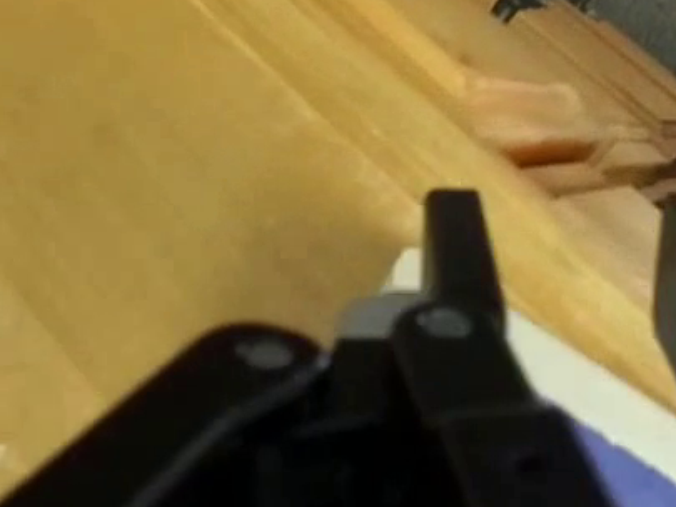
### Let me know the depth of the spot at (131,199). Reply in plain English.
The spot at (131,199) appears at a camera distance of 28.0 cm.

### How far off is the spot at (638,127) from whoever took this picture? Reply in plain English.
In camera coordinates, the spot at (638,127) has a depth of 53.7 cm.

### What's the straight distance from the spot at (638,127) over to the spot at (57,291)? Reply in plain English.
From the spot at (638,127) to the spot at (57,291) it is 32.3 cm.

